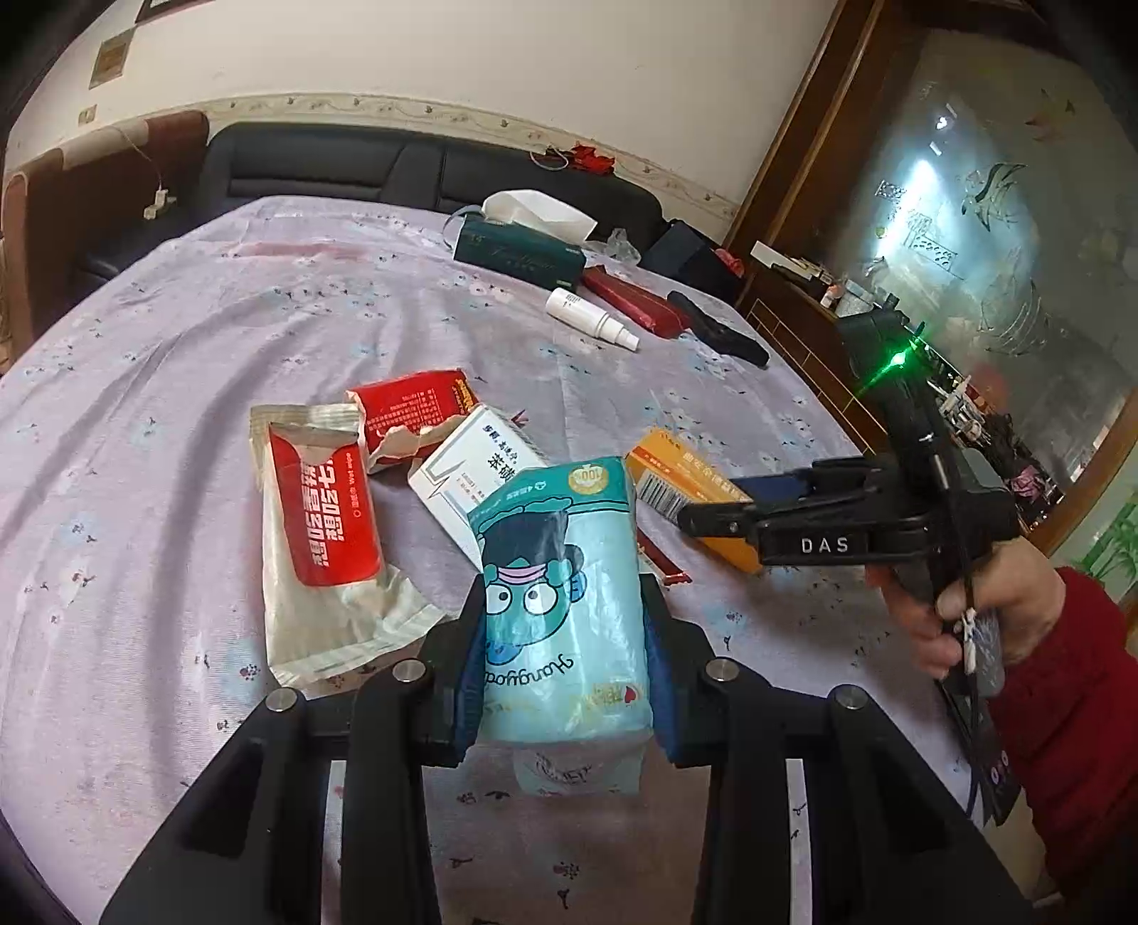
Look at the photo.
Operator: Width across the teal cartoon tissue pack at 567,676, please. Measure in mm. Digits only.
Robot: 37
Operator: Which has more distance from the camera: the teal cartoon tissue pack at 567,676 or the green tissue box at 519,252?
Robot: green tissue box
